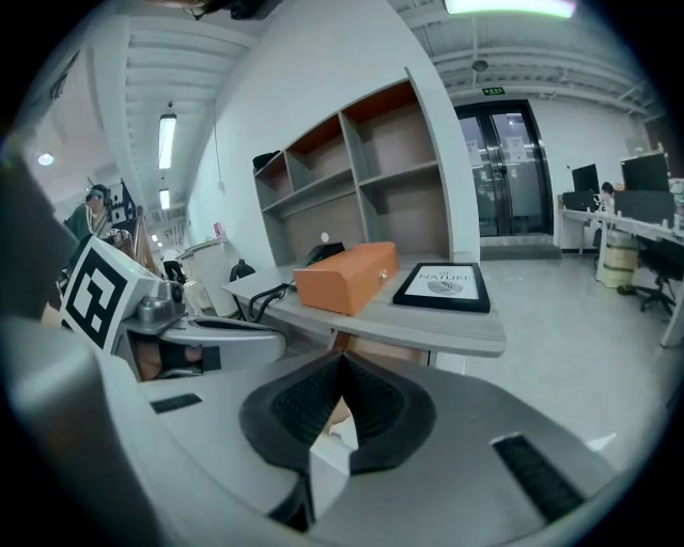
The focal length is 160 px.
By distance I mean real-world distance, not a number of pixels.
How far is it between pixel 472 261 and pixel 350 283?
37.2 centimetres

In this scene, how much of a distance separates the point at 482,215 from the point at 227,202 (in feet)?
11.88

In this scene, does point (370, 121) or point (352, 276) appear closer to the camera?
point (352, 276)

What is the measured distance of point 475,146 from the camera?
1.79 m

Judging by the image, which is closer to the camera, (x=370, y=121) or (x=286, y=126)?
(x=370, y=121)

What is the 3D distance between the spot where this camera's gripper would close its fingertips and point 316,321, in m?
0.19

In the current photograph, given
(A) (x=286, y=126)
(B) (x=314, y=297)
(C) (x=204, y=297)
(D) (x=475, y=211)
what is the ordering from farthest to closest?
(C) (x=204, y=297) > (A) (x=286, y=126) > (D) (x=475, y=211) > (B) (x=314, y=297)

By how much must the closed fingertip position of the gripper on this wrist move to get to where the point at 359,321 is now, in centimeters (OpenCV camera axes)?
(3.0, 3.3, 14.5)

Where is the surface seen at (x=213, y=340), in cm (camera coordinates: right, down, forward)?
(-9.5, 5.2, 9.0)

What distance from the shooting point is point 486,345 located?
0.14 m

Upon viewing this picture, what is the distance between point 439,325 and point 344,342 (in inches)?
8.97

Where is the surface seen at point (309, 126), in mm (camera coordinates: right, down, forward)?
(-172, -680, 609)

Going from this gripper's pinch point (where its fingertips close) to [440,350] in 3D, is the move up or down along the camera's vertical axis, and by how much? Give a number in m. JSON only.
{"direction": "down", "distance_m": 0.047}

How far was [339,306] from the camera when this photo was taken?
0.28 meters

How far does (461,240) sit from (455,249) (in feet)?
0.12

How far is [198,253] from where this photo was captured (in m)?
1.14

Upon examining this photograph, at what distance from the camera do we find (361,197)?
498 mm

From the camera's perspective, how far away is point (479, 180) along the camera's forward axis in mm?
1975

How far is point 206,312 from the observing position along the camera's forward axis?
160.5 cm

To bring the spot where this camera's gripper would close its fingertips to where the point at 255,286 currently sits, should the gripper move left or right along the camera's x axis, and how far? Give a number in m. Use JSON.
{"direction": "left", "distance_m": 0.347}

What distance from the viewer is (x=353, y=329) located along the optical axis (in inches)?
9.31

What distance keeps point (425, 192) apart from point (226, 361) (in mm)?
631

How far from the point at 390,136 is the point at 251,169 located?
986 millimetres

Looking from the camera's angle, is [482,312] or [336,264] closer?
[482,312]

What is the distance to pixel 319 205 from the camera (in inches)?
29.58

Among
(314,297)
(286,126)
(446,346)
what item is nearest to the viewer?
(446,346)

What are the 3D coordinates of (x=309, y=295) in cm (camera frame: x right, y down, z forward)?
(-7.4, 5.7, 32.1)
